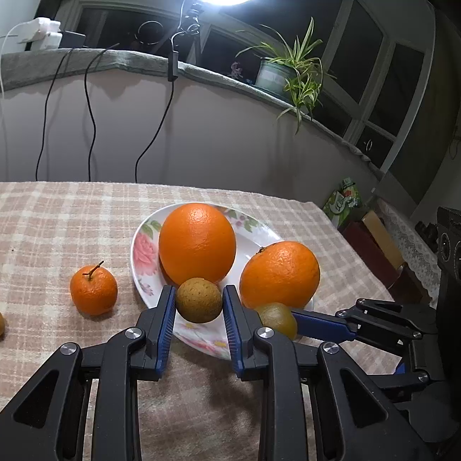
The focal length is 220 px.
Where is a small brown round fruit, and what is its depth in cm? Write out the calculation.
Pixel: (199, 300)
Opposite edges: (199, 277), (199, 323)
Apparent size = 323 - 277 = 46 px
Actual size ≈ 2.5 cm
Distance = focal length · actual size / apparent size = 220 · 2.5 / 46 = 12.0 cm
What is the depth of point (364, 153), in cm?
153.4
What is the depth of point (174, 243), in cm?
16.2
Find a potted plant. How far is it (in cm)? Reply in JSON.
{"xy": [289, 75], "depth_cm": 42.3}
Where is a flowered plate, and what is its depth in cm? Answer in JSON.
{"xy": [147, 255], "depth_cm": 17.7}
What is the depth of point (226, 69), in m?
0.93
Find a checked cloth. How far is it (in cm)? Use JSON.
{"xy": [26, 220], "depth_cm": 18.4}
